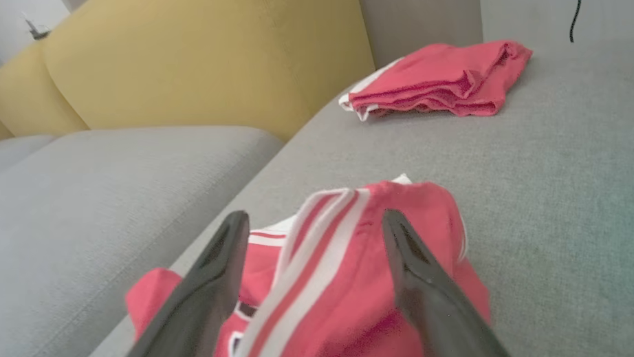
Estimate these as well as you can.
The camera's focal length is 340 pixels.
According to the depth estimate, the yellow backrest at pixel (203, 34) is 65.3 cm from the camera.
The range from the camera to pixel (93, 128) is 127.0 cm.
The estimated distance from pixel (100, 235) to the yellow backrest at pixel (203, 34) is 41.5 cm.
